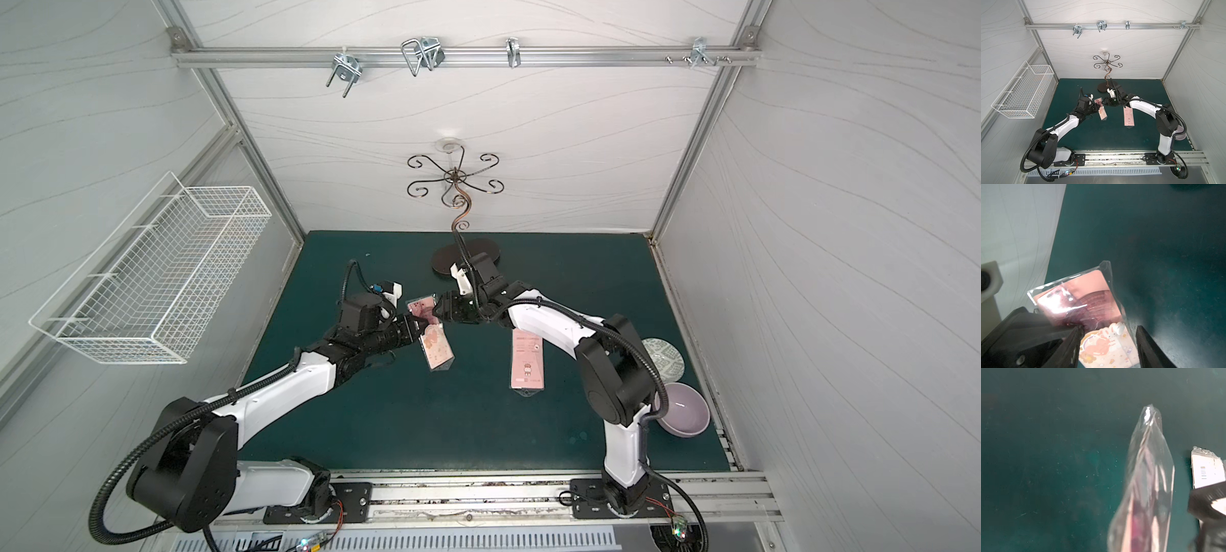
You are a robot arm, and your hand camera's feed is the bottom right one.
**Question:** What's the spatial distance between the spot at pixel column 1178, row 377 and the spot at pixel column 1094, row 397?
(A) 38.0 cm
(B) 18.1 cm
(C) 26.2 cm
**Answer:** B

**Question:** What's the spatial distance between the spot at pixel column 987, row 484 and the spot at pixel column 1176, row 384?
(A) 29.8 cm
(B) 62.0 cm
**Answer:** A

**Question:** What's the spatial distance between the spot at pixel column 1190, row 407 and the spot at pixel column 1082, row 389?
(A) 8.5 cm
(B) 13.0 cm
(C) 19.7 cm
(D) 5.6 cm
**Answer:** C

